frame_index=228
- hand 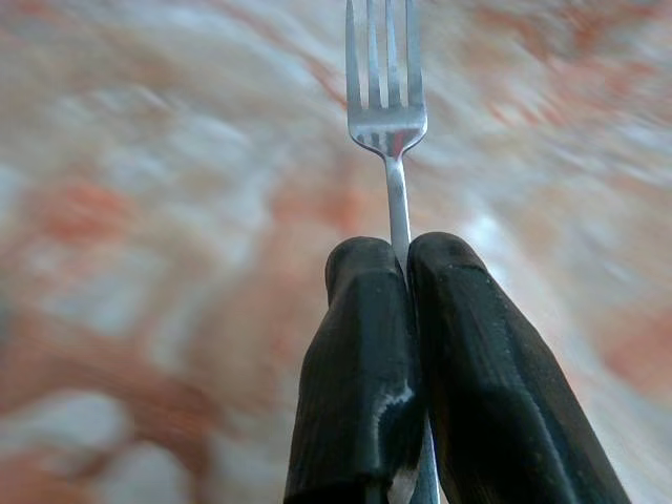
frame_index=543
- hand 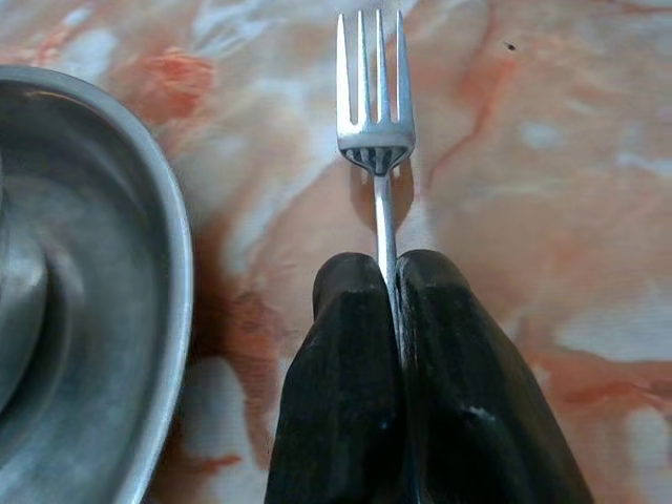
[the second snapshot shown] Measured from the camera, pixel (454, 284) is 75 mm away.
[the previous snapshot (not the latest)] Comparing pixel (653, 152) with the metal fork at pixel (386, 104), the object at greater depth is pixel (653, 152).
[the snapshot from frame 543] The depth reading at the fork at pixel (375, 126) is 129 mm.
